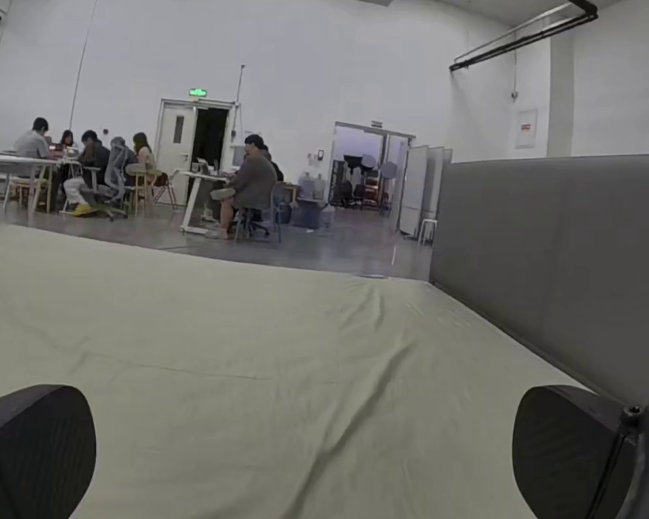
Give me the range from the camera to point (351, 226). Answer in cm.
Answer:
770.8 cm
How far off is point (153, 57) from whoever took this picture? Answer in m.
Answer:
6.072 m
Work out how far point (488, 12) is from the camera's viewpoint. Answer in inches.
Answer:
264.6 in
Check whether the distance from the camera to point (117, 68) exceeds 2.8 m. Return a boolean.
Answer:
true
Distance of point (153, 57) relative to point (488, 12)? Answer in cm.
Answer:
746.9 cm
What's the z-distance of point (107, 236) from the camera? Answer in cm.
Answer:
358.7 cm
